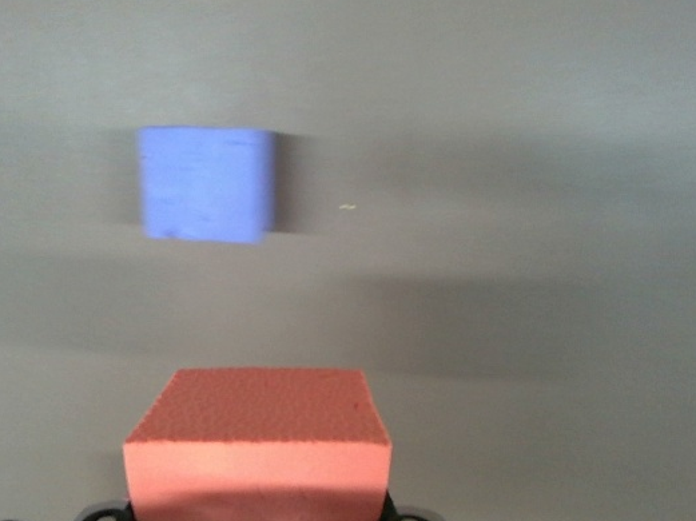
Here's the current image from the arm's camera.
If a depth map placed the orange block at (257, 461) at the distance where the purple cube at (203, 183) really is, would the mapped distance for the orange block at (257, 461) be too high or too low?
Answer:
Too high
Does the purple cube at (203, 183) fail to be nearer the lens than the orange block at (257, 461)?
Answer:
Yes
